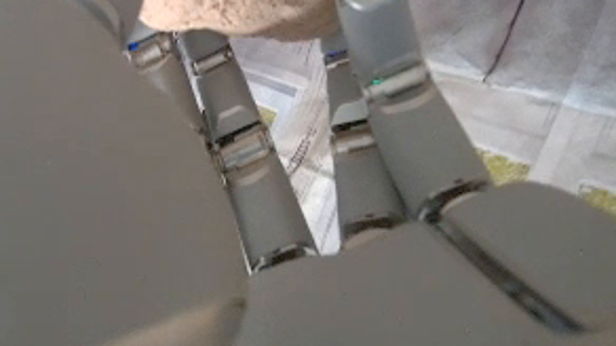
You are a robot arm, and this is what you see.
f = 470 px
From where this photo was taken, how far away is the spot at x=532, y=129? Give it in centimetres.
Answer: 50.0 cm.
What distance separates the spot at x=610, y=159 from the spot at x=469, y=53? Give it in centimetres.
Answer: 16.6 cm.
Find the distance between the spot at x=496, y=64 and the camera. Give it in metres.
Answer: 0.533 m.
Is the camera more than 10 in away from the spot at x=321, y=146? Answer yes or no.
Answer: Yes.
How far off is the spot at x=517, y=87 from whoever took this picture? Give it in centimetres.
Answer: 51.5 cm.
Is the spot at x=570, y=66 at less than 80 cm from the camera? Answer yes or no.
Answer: Yes.
